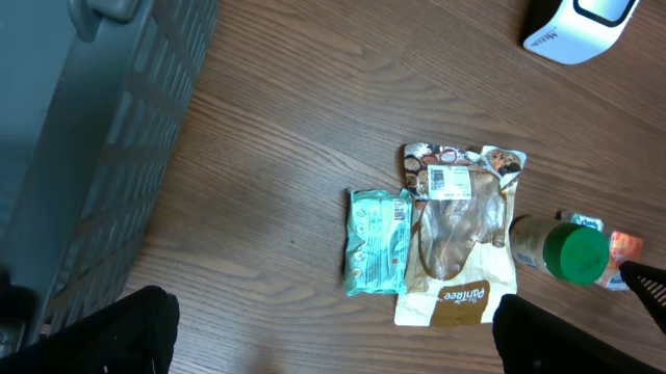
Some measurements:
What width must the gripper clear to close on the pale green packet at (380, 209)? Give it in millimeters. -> 69mm wide.
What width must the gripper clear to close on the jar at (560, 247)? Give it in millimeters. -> 60mm wide.
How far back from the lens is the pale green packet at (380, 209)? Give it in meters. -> Close to 0.382m.
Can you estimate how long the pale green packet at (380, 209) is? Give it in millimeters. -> It's 115mm long.
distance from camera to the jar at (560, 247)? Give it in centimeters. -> About 36.6cm from the camera.
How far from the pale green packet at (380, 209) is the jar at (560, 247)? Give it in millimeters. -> Straight line: 200mm.
